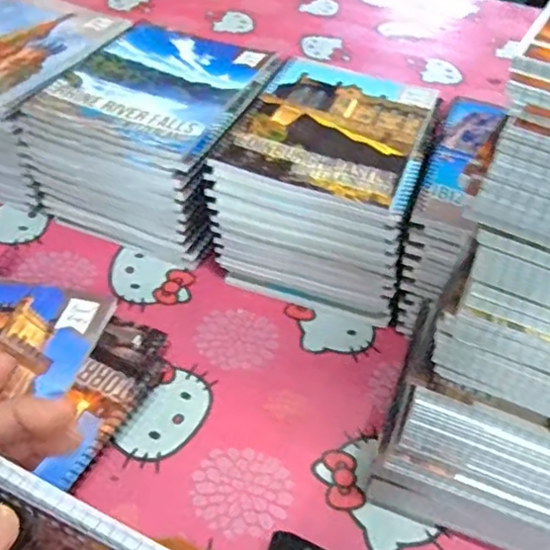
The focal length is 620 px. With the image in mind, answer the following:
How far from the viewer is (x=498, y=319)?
11.13 inches

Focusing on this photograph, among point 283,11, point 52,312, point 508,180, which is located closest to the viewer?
point 508,180

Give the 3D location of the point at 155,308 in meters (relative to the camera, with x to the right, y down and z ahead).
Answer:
(-0.100, 0.028, 0.527)

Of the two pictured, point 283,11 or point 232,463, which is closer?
point 232,463

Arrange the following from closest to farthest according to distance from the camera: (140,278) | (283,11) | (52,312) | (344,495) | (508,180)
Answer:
(508,180) → (344,495) → (52,312) → (140,278) → (283,11)

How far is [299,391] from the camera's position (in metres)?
0.48

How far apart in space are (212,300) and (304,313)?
8.0 centimetres

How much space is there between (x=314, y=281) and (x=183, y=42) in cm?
27.8

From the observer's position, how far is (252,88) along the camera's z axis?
0.57 m

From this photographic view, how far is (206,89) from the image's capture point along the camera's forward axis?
0.56 meters

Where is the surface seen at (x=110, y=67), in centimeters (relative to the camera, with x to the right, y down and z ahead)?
(-14.8, -18.7, 56.6)

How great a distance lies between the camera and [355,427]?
45.5 centimetres

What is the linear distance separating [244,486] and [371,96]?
1.176 ft

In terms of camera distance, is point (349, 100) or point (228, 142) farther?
point (349, 100)

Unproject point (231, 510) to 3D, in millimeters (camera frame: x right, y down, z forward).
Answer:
(-28, 155, 408)

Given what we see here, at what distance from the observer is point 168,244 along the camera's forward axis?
0.55m

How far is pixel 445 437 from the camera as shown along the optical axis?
0.34 m

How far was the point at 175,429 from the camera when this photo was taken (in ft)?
1.47

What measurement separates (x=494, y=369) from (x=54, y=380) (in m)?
0.29

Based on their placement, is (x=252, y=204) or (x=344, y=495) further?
(x=252, y=204)

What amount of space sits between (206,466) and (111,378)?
0.09 meters

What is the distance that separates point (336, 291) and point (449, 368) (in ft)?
0.64

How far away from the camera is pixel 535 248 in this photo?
26.7 centimetres
